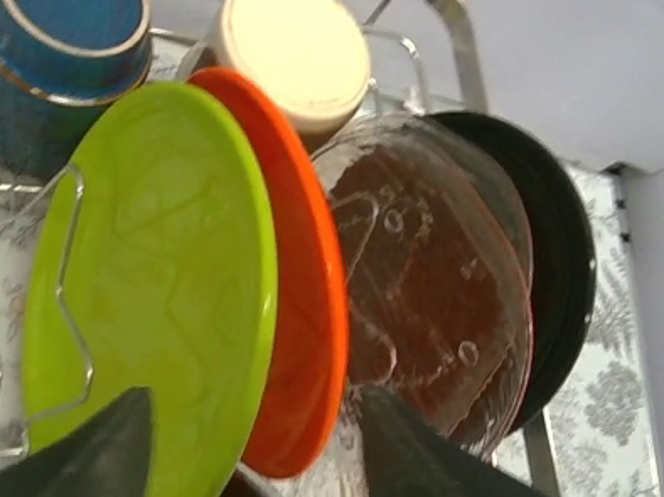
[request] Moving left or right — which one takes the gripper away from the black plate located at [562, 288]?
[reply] Left.
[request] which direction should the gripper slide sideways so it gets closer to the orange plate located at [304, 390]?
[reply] Right.
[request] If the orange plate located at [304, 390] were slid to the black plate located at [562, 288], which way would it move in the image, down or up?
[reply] Up.
